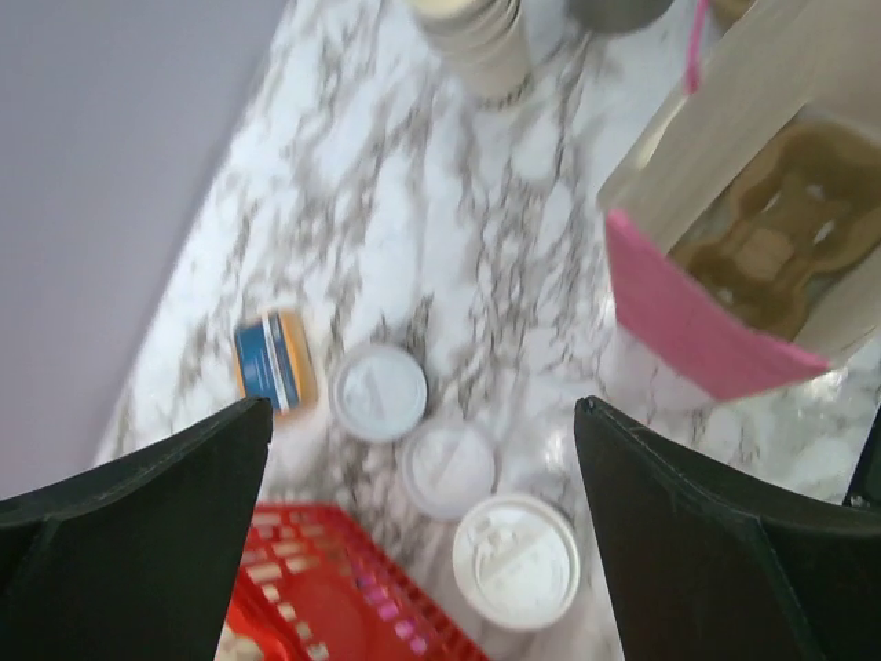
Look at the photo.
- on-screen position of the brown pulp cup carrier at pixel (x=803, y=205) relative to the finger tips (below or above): above
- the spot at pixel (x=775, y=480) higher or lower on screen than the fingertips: lower
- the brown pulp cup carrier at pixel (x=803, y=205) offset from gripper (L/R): 29.7 cm to the right
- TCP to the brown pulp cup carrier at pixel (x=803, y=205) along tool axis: 27.6 cm
